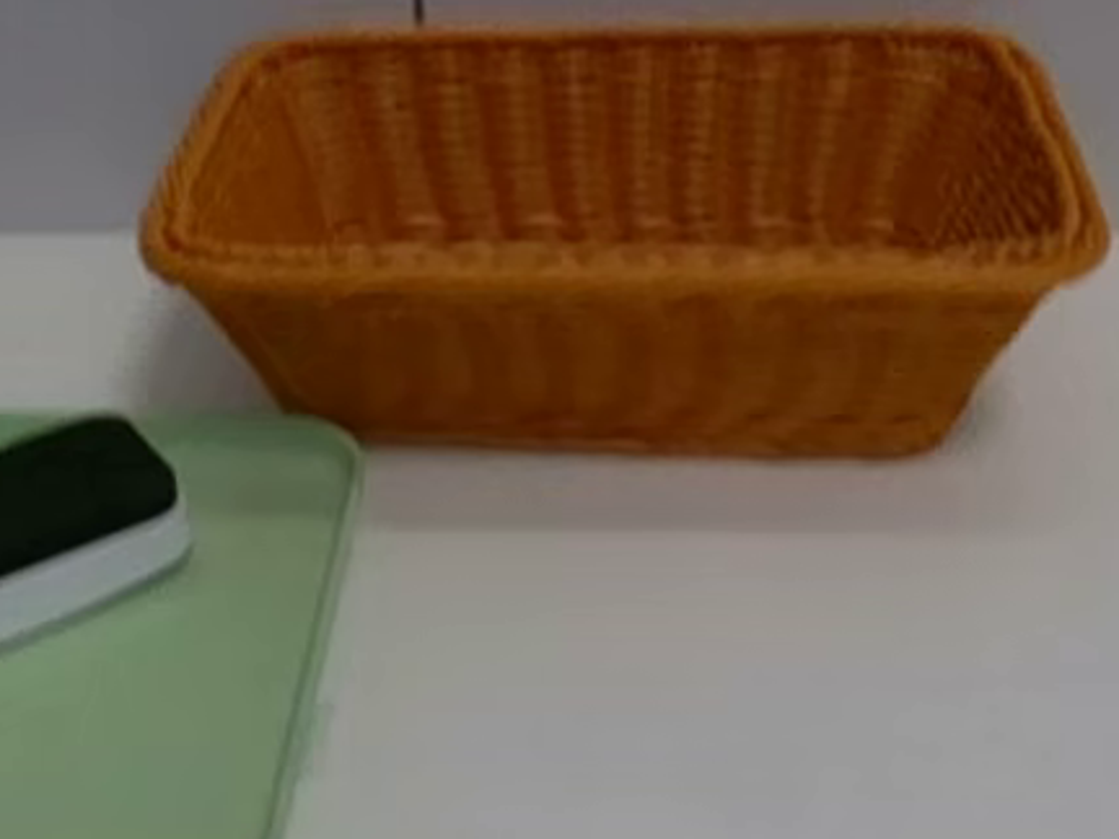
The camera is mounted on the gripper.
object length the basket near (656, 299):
28 cm
